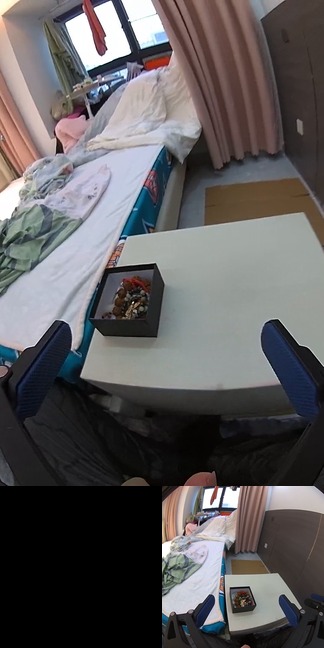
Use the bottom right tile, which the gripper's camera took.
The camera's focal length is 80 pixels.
The pale square table at <268, 585> or the small black open box at <242, 600>: which one is farther away from the camera? Answer in a sentence. -> In this photo, of the pale square table at <268, 585> and the small black open box at <242, 600>, the more distant one is the pale square table.
Could you check which is nearer to the camera, the bed at <196, 575> or point <251, 553>? Answer in a sentence. -> Looking at the bed at <196, 575> and point <251, 553>, what sits nearer the lens is the bed at <196, 575>.
The dark panelled wall at <302, 542> or point <270, 562>, which one's closer? Answer in a sentence. -> Depth-wise, of point <270, 562> and the dark panelled wall at <302, 542>, the nearer is the dark panelled wall at <302, 542>.
I need the actual distance from the pale square table at <268, 585> to the bed at <196, 575>, not the on-screen one. Use mm. No need to be exact. Answer in a sentence. -> As the crow flies, the pale square table at <268, 585> to the bed at <196, 575> is 504 mm.
Work out whether point <275, 557> or point <254, 582> is the more distant one. Answer in a sentence. -> Seen from the camera, of point <275, 557> and point <254, 582> the further one is point <275, 557>.
depth of point <282, 574>
Use mm. No need to be exact. Answer in a sentence. -> From where the picture was taken, point <282, 574> is about 1030 mm away.
For this image, determine the depth of point <197, 570>. Use mm. No need to be exact. Answer in a sentence. -> In camera coordinates, point <197, 570> has a depth of 505 mm.
More than 900 mm between the camera and point <215, 594>? Return a boolean. -> false
